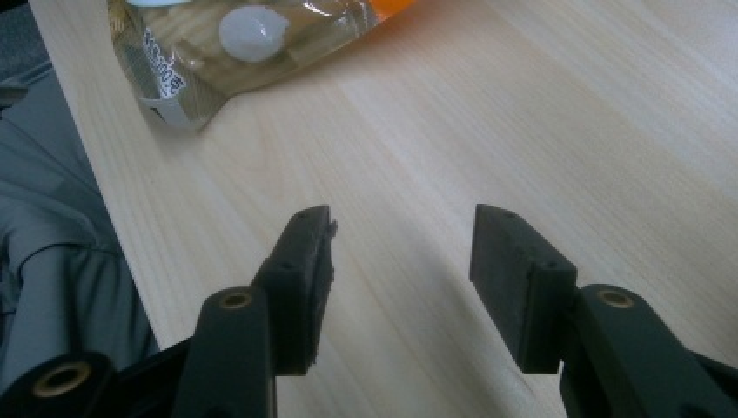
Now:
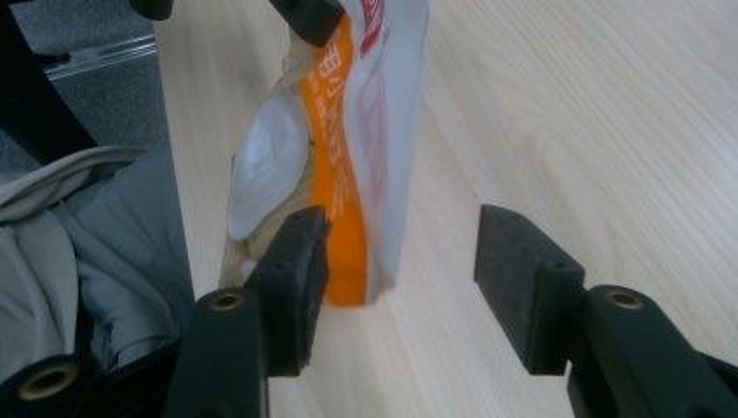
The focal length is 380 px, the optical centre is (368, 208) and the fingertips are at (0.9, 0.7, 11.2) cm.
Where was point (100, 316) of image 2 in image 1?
out of view
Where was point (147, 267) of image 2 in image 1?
[56, 192]
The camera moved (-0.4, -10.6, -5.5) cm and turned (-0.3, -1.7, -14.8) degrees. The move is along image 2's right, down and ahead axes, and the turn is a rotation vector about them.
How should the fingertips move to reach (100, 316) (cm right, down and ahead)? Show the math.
Match in image 1: out of view, so can't triangulate
Depth by eye ≈ 25.3 cm
Right of the camera ≈ -18.1 cm
Down from the camera ≈ 7.2 cm
From the fingertips = (right, down, depth) − fingertips = (-18.1, 7.2, 25.3) − (0.9, 0.7, 11.2) = (-19.0, 6.5, 14.1) cm
If I closed now, would that point be between the fingertips? no
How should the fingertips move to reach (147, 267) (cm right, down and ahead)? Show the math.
Match in image 1: (56, 192)
Lens distortion: small
With the camera's turn undone = (56, 192) rotated by (0.3, 1.7, 14.8) degrees = (88, 114)
Disparity in y = 114 − 267 = -153 px
Pixels from centre = 114 − 208 = -94 px
Depth = (focal length × move down − pixels from centre × move ahead) / disparity = (380 × (-10.6) − (-94) × (-5.5)) / (-153) = (-4028 − 517) / (-153) = -4545 / (-153) = 29.7 cm
Right of the camera = (x − centre x) × depth / focal length = (147 − 368) × 29.7 / 380 = -17.3 cm
Down from the camera = (y − centre y) × depth / focal length = (267 − 208) × 29.7 / 380 = 4.6 cm
From the fingertips = (right, down, depth) − fingertips = (-17.3, 4.6, 29.7) − (0.9, 0.7, 11.2) = (-18.2, 3.9, 18.5) cm
If I closed now, would that point be between the fingertips? no
